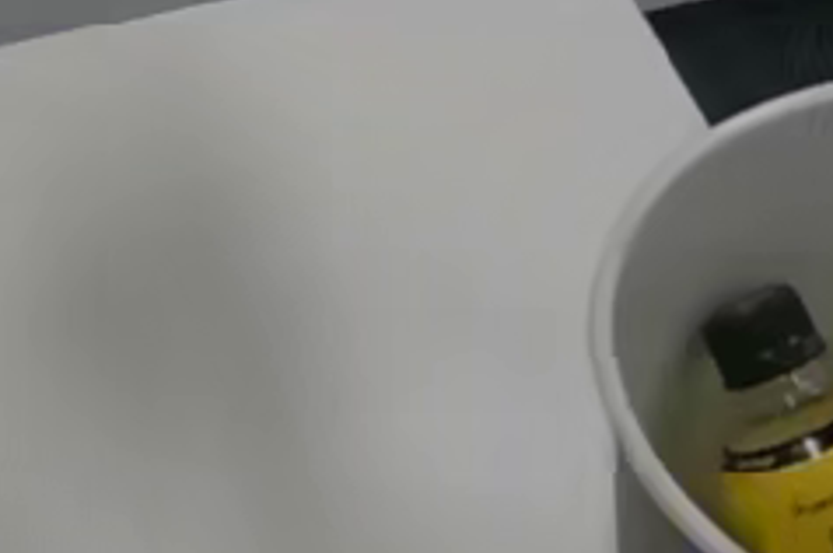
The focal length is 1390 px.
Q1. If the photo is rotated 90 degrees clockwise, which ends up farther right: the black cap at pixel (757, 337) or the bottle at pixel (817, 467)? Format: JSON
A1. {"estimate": "the black cap"}

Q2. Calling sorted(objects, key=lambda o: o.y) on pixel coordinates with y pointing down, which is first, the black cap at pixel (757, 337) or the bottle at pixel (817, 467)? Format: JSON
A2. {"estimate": "the black cap"}

